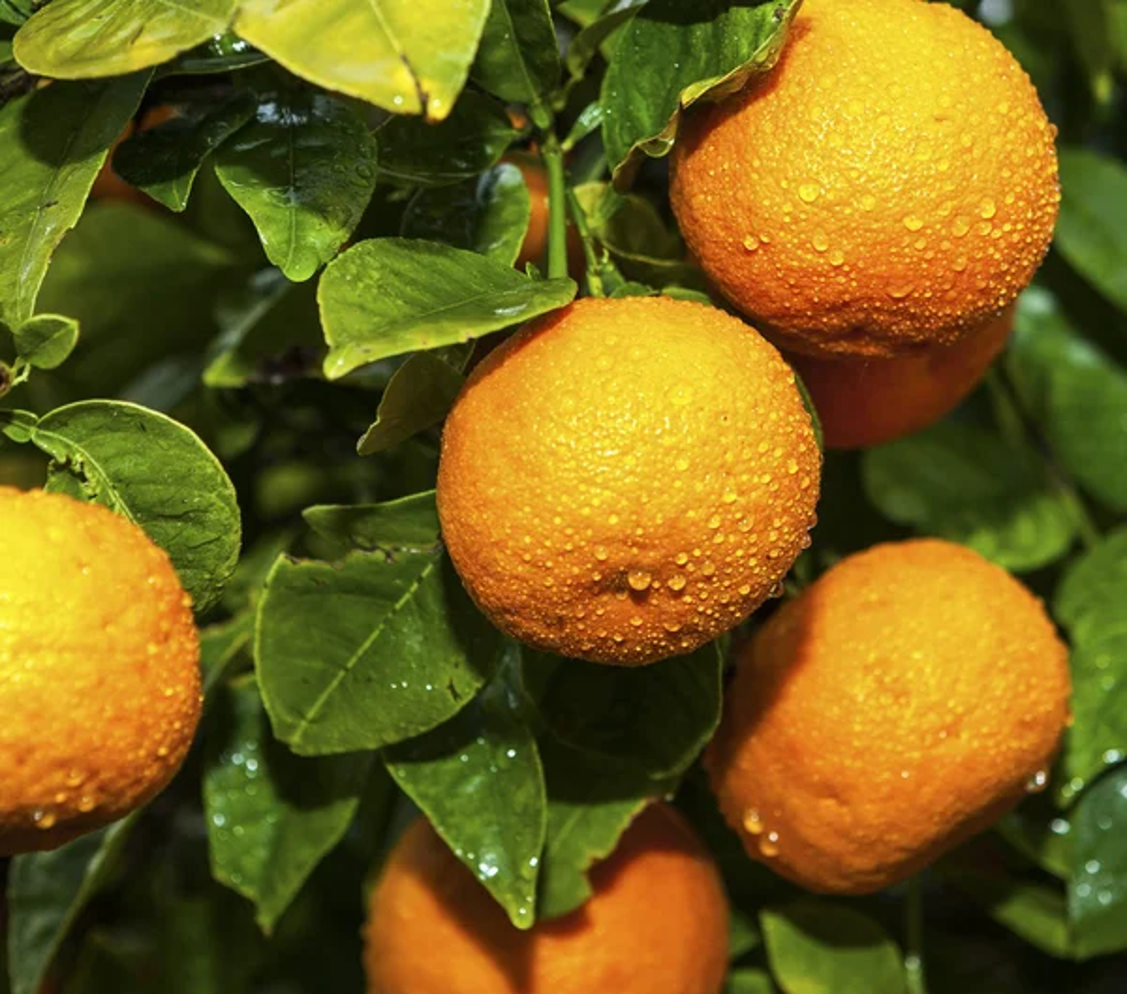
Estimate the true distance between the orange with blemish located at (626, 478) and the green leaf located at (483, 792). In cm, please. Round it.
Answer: ~11 cm
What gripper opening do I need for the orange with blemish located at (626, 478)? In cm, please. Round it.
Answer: ~7 cm
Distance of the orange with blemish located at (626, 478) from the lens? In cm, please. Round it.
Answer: ~40 cm
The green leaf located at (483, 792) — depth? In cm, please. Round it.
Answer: ~49 cm
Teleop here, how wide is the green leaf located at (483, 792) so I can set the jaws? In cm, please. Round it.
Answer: ~3 cm
